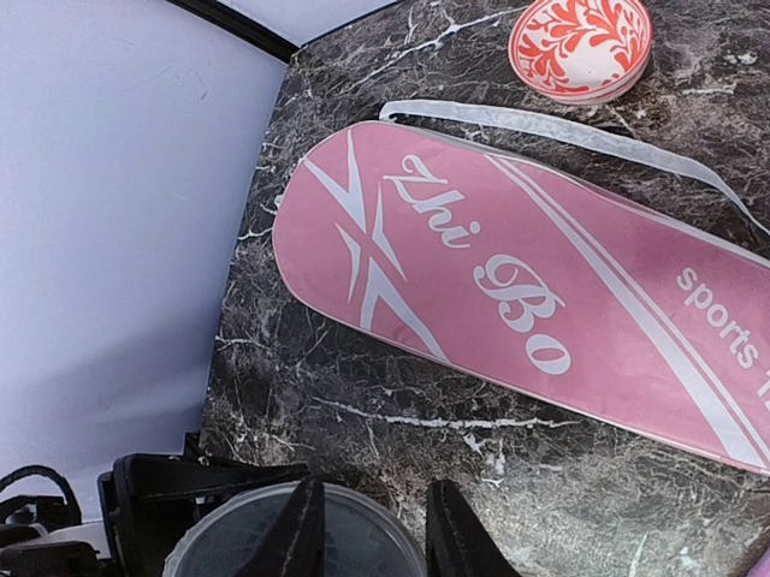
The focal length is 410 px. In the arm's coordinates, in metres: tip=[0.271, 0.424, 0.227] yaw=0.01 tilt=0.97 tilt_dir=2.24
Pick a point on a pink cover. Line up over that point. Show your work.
Pink cover: pixel (469, 255)
Where the gripper would land: (585, 425)
Error right in the picture: about -0.083 m
Error up in the picture: about 0.139 m
Picture right, in the arm's axes = (cos(yaw), sin(yaw)) = (cos(0.01), sin(0.01)) = (1.000, 0.010)
Picture up, in the arm's axes = (-sin(yaw), cos(yaw)) = (-0.010, 1.000)
Move = error right * picture right + error up * picture up = -0.083 * (1.000, 0.010) + 0.139 * (-0.010, 1.000) = (-0.084, 0.138) m
Target = tip + move = (0.271, 0.424) + (-0.084, 0.138) = (0.187, 0.562) m
Distance to move = sqrt((-0.084)^2 + 0.138^2) = 0.162 m
Already lined up (within 0.02 m)? 0.162 >= 0.02, so no
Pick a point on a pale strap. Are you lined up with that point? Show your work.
Pale strap: pixel (533, 123)
Where the gripper would land: (585, 425)
Error right in the picture: about -0.007 m
Error up in the picture: about 0.239 m
Picture right, in the arm's axes = (cos(yaw), sin(yaw)) = (cos(0.01), sin(0.01)) = (1.000, 0.010)
Picture up, in the arm's axes = (-sin(yaw), cos(yaw)) = (-0.010, 1.000)
Move = error right * picture right + error up * picture up = -0.007 * (1.000, 0.010) + 0.239 * (-0.010, 1.000) = (-0.009, 0.239) m
Target = tip + move = (0.271, 0.424) + (-0.009, 0.239) = (0.262, 0.663) m
Distance to move = sqrt((-0.009)^2 + 0.239^2) = 0.239 m
Lined up (within 0.02 m)? 0.239 >= 0.02, so no
